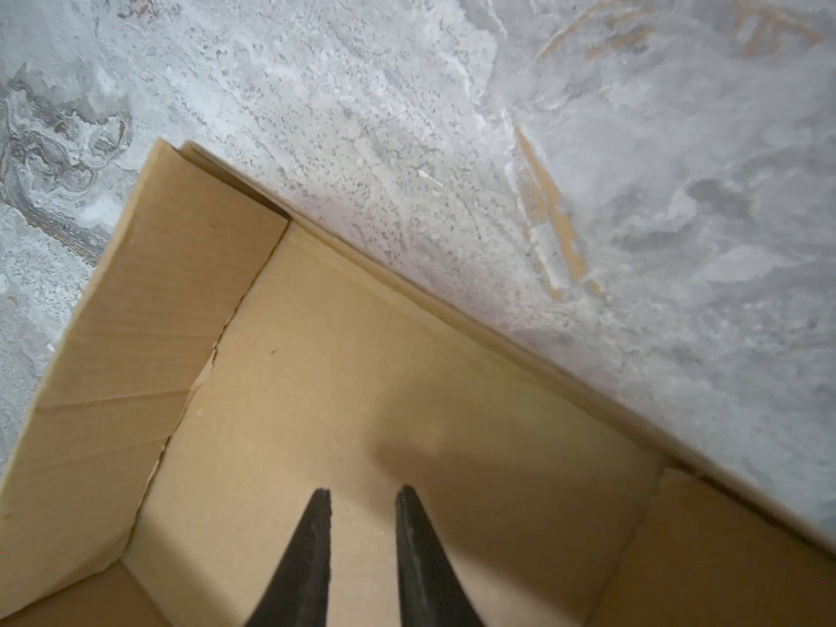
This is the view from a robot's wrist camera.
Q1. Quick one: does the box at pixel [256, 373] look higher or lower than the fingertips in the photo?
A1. higher

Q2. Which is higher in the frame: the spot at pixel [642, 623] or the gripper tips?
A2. the gripper tips

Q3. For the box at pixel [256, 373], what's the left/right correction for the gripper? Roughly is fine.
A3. 4 cm left

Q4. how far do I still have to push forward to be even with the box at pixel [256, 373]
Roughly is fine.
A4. about 4 cm

